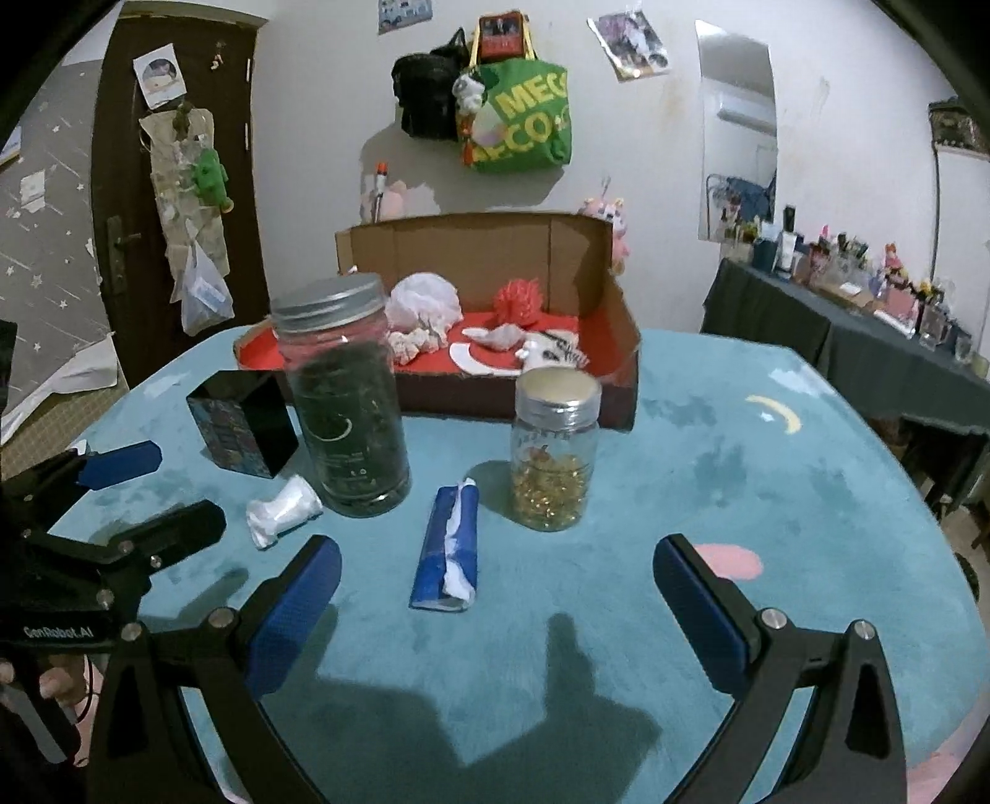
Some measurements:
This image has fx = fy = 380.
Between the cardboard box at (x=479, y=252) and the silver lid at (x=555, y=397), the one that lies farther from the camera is the cardboard box.
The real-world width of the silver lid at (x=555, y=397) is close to 3.8 centimetres.
